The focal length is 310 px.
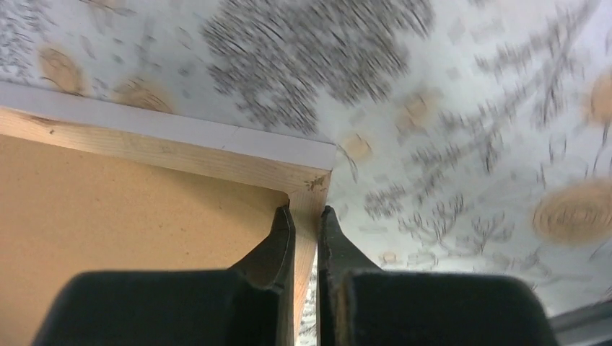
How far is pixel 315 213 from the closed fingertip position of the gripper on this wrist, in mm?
15

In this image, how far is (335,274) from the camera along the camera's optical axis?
72 millimetres

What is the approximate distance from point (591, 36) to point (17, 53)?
8.71 inches

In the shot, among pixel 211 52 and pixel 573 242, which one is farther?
pixel 573 242

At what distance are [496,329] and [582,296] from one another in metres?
0.195

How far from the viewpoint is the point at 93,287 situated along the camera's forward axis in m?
0.033

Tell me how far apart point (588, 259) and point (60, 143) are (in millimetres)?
255

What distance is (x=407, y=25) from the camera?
4.16 inches

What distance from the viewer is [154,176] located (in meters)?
0.159

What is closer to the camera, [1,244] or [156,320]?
[156,320]

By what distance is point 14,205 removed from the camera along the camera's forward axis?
0.620 ft

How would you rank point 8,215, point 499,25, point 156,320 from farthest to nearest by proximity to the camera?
point 8,215, point 499,25, point 156,320

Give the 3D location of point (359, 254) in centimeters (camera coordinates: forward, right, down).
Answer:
(8.9, 1.5, 2.2)

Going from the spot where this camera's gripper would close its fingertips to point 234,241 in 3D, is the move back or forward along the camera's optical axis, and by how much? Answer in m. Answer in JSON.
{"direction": "forward", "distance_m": 0.026}

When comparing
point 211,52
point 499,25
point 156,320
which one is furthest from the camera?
point 211,52

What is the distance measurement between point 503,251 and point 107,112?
0.201 meters

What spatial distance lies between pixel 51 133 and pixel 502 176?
0.197 metres

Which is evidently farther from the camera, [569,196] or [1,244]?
[1,244]

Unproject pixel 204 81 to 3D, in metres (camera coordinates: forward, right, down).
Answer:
(0.129, -0.043, -0.040)

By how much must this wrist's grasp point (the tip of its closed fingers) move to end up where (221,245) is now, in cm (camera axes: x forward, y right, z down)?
(2.9, -4.9, 2.1)

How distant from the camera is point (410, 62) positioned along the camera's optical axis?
0.369ft

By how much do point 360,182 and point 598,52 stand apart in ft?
0.309

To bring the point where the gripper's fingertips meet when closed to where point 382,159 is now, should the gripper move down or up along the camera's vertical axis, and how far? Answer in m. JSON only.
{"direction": "up", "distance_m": 0.026}

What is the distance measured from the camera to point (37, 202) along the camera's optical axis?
0.185 m

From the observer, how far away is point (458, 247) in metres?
0.160

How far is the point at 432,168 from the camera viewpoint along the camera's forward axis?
13.6 cm

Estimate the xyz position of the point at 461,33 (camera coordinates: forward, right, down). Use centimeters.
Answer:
(10.5, 5.2, -4.8)
